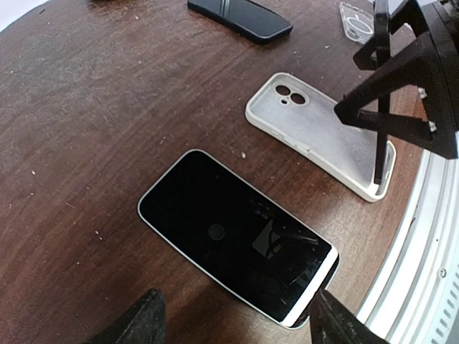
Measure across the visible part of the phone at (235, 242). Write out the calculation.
Actual size: about 7.1 cm
Endpoints: (210, 277), (268, 198)
Apparent size = sqrt((268 - 210)^2 + (277 - 198)^2) = 98 px
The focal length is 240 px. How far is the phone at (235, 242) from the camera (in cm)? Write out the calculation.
Distance from the camera = focal length * actual size / apparent size = 240 * 7.1 / 98 = 17.4 cm
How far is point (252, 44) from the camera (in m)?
0.27
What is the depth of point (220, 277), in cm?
15.2
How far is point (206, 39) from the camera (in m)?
0.26
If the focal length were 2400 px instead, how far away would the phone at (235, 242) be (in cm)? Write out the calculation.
Distance from the camera = focal length * actual size / apparent size = 2400 * 7.1 / 98 = 173.9 cm
